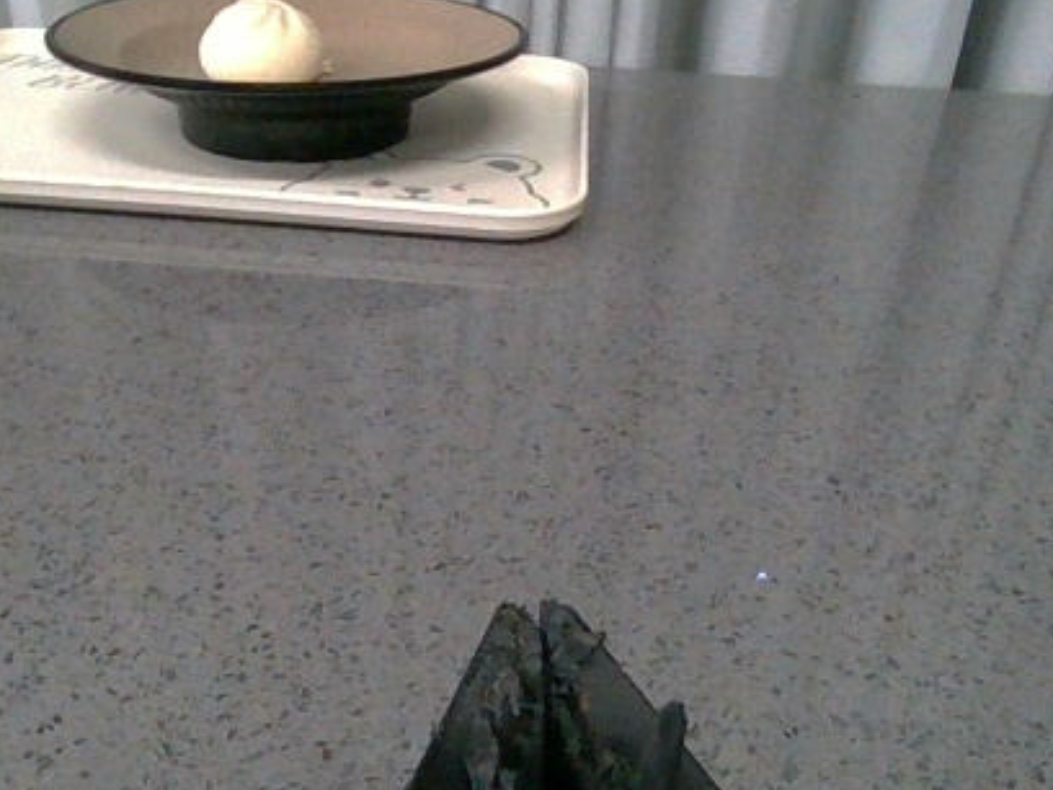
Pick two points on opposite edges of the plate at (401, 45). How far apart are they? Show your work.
True size ≈ 15.8 cm
Edge pixels: (91, 73), (476, 73)
Size in pixels = 476 − 91 = 385 px
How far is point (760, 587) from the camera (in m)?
0.226
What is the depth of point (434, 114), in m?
0.543
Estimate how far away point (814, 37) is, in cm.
66.5
